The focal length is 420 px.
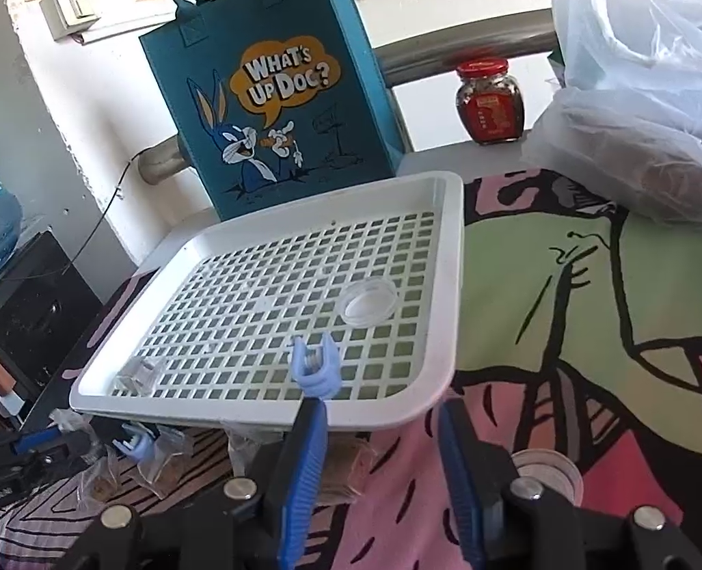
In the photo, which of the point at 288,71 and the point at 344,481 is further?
the point at 288,71

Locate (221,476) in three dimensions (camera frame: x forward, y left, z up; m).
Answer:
(0.220, 0.078, -0.111)

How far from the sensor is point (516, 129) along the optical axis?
1.469 ft

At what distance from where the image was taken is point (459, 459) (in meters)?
0.087

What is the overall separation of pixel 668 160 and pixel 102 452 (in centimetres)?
45.0

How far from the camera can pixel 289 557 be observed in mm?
67

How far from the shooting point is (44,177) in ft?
1.713

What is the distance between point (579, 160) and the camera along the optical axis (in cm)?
29.2

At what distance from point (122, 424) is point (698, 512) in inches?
13.60

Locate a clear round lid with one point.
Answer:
[368, 302]

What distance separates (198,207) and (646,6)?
75.9 cm

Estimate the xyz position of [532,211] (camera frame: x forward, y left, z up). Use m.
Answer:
(0.316, -0.147, 0.061)

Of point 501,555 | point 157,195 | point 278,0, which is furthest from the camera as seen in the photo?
point 157,195

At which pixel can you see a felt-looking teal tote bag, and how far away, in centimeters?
(279, 92), 45.6 centimeters

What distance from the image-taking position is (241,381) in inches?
10.44

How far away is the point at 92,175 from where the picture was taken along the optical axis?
53.5 centimetres

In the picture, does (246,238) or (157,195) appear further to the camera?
(157,195)

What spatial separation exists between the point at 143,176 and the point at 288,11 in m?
0.390

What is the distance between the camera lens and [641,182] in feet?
0.781
